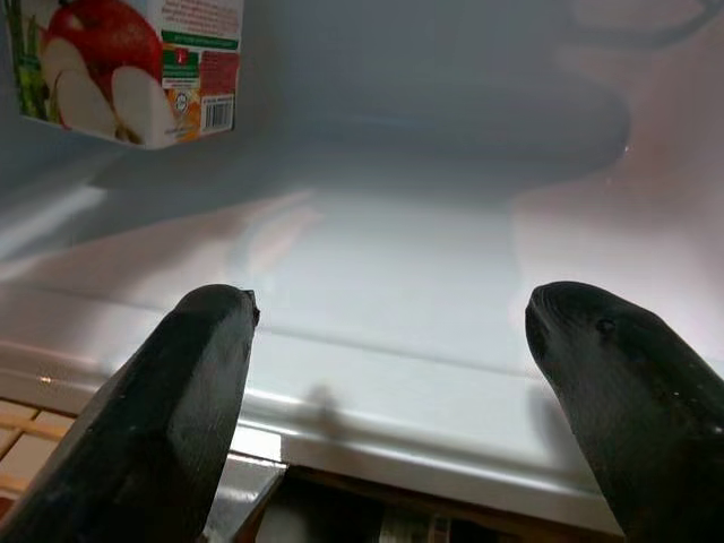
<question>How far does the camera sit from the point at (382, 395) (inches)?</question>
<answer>It's about 5.5 inches away.</answer>
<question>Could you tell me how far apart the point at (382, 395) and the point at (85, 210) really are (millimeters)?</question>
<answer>Close to 175 millimeters.</answer>
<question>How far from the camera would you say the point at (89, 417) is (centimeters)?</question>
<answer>6.1 centimeters, roughly.</answer>
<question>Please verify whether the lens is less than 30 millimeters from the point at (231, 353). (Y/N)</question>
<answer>N.</answer>
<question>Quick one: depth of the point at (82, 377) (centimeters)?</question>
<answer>14.8 centimeters or so.</answer>
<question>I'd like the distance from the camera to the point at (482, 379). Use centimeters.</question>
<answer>14.2 centimeters.</answer>
